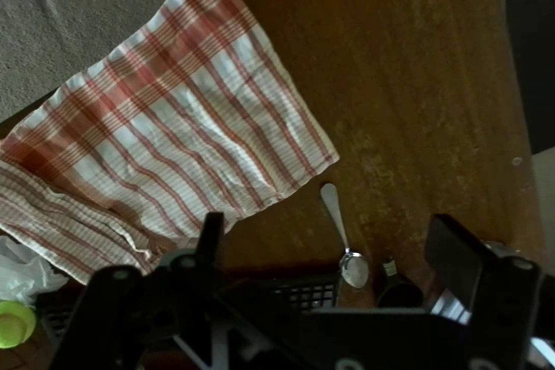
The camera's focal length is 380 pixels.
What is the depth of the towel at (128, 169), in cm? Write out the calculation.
Real span ≈ 39.0 cm
Edges: (24, 245), (280, 60)
Apparent span = √((280 − 24)² + (245 − 60)²) = 316 px
Depth = focal length × real span ÷ apparent span = 380 × 39.0 ÷ 316 = 46.9 cm
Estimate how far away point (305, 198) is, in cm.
54.2
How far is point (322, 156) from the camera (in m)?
0.485
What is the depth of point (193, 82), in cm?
42.2
